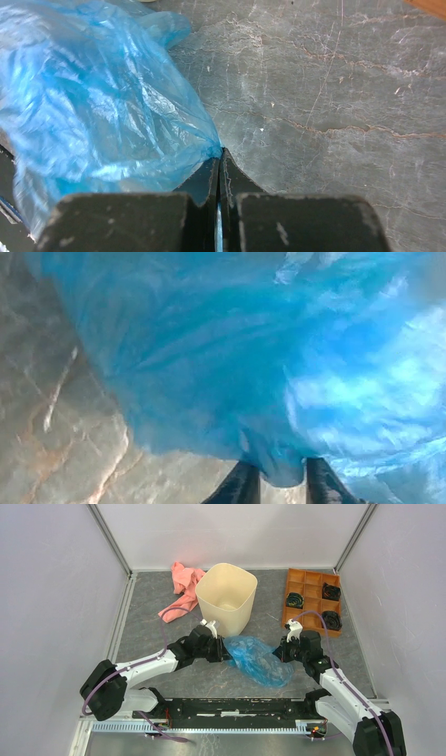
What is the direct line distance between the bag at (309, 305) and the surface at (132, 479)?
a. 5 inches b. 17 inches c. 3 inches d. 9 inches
a.
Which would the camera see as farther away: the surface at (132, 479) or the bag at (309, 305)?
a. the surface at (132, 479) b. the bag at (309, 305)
a.
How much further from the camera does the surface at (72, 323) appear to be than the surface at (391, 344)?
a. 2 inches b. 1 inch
a.
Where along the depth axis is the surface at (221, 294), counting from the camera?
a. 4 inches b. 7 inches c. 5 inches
c.
